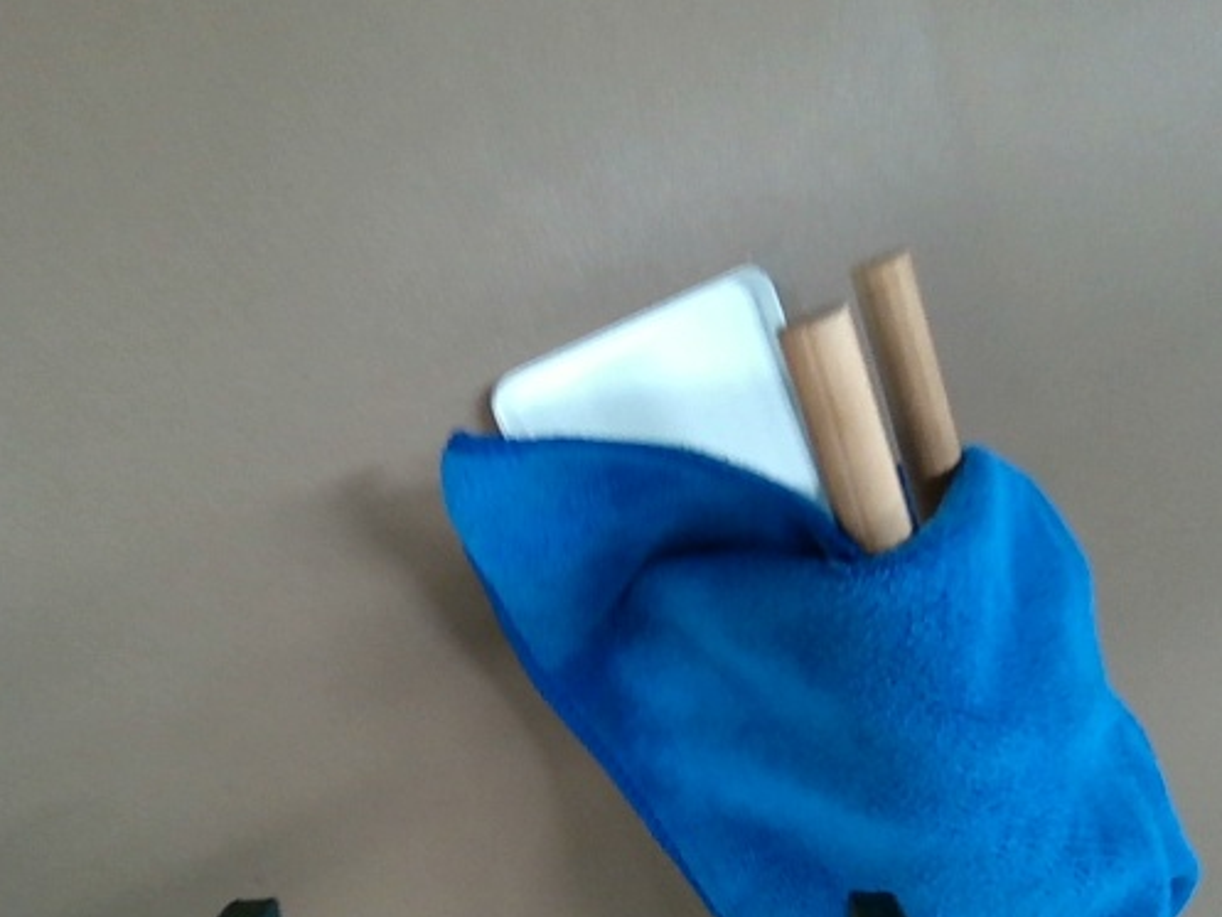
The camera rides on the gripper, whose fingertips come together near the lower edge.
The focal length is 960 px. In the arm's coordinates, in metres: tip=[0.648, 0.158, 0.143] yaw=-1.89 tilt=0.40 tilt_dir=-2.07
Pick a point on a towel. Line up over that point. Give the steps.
Towel: at (827, 721)
Where the gripper would land: (417, 688)
Gap right in the image ≈ 0.071 m
Gap up in the image ≈ 0.015 m (measured in the arm's xy plane; from this camera angle, the point appears below the landing spot)
Image right, in the arm's axes = (cos(yaw), sin(yaw)) = (cos(-1.89), sin(-1.89)) = (-0.314, -0.949)
Image up, in the arm's axes = (-sin(yaw), cos(yaw)) = (0.949, -0.314)
Move = gap right × image right + gap up × image up = 0.071 × (-0.314, -0.949) + 0.015 × (0.949, -0.314) = (-0.008, -0.072) m
Target = tip + move = (0.648, 0.158) + (-0.008, -0.072) = (0.640, 0.086) m
Distance to move = √((-0.008)² + (-0.072)²) = 0.072 m
Already lined up (within 0.02 m)? 0.072 ≥ 0.02, so no
